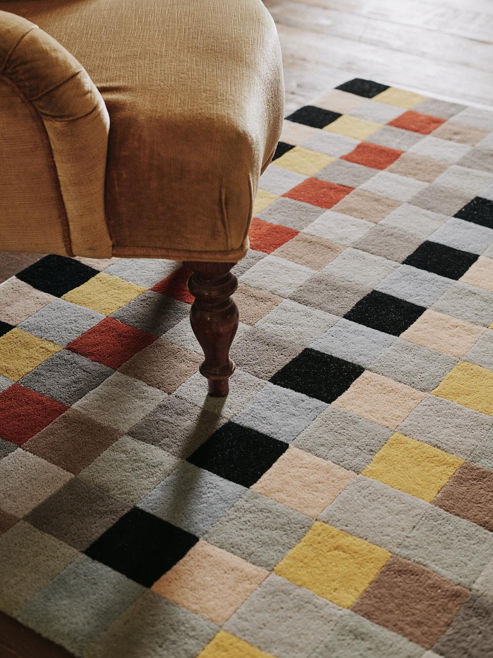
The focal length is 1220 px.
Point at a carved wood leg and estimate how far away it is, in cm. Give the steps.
Position in the image: (214, 320)
Edges: (210, 262), (220, 397)
Apparent size = √((220 − 210)² + (397 − 262)²) = 135 px
Actual size ≈ 15.5 cm
Distance = focal length × actual size ÷ apparent size = 1220 × 15.5 ÷ 135 = 140.1 cm
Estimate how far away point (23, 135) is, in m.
1.266
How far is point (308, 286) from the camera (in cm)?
175.0
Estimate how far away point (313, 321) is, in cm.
166.9
